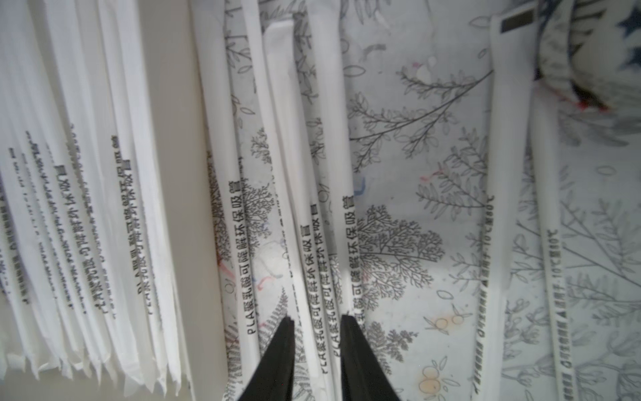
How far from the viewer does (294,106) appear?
0.11m

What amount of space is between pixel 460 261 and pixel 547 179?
0.170ft

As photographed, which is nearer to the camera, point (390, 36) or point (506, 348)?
point (390, 36)

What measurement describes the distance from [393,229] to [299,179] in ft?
0.18

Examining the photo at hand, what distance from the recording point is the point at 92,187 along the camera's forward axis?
0.12 meters

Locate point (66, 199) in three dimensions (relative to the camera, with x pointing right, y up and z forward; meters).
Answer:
(-0.142, 0.001, 0.127)

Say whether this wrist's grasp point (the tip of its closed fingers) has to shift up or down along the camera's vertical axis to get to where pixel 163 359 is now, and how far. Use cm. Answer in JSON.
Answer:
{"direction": "down", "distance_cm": 4.5}

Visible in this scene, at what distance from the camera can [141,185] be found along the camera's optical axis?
0.400 ft

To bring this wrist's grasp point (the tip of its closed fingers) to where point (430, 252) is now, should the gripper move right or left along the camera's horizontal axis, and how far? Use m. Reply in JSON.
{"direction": "right", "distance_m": 0.059}

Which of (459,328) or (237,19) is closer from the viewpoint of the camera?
(237,19)

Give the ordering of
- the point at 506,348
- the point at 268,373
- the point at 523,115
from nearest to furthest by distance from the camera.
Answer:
the point at 268,373, the point at 523,115, the point at 506,348

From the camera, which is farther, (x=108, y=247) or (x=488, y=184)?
(x=108, y=247)

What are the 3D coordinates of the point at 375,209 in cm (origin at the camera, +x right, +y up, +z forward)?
(3.1, -0.4, 11.8)

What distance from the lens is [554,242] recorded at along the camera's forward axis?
10.6 cm

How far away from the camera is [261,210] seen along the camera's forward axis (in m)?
0.13

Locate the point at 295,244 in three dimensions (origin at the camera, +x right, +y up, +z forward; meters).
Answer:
(-0.011, -0.022, 0.122)

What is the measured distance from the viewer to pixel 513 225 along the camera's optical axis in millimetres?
110

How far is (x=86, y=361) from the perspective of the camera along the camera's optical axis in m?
0.16

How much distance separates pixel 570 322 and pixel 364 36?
0.17m

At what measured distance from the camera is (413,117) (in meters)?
0.11

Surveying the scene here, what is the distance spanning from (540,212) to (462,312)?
6.1cm

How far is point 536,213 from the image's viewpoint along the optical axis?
4.28 inches

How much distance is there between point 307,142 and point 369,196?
0.134 ft

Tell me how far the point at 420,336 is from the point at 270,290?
0.09m

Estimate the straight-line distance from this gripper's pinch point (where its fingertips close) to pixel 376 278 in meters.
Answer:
0.05

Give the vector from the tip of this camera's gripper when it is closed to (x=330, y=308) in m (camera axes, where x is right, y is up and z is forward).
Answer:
(0.007, -0.008, 0.037)

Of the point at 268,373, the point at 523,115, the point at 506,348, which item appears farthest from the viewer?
the point at 506,348
